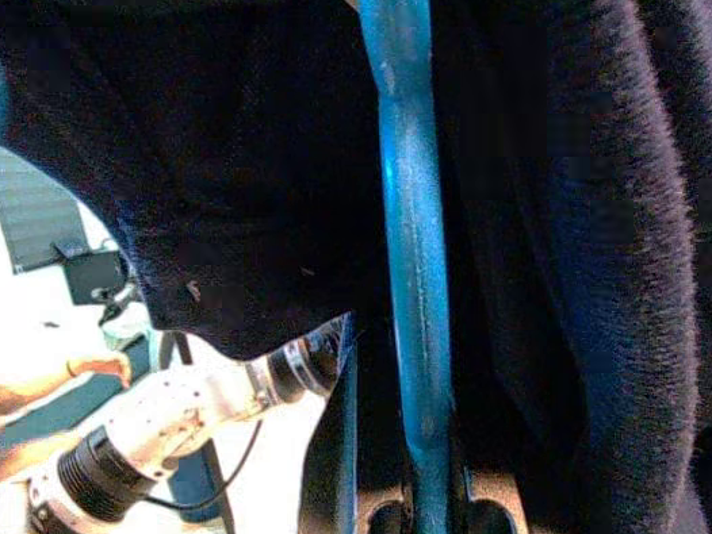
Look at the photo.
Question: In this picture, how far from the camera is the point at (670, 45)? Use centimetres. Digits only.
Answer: 6.0

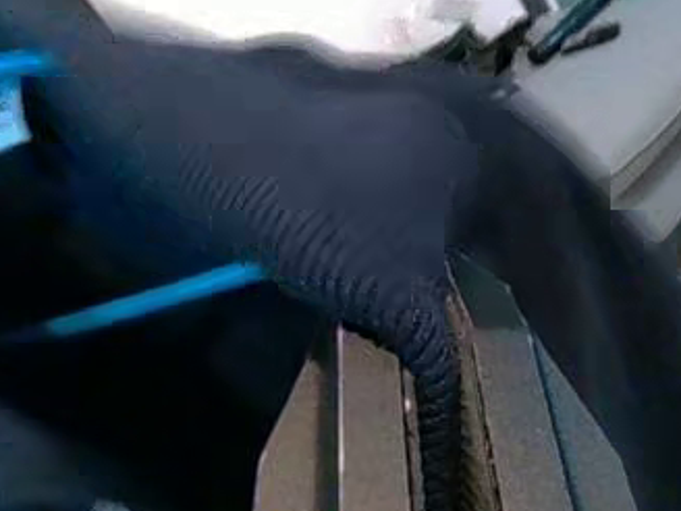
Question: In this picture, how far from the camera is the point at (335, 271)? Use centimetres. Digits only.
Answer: 8.3

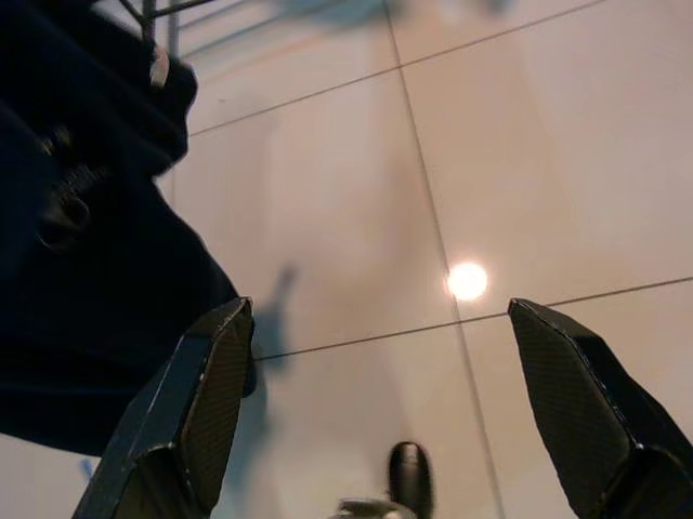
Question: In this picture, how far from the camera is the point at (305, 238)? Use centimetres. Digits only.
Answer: 87.1

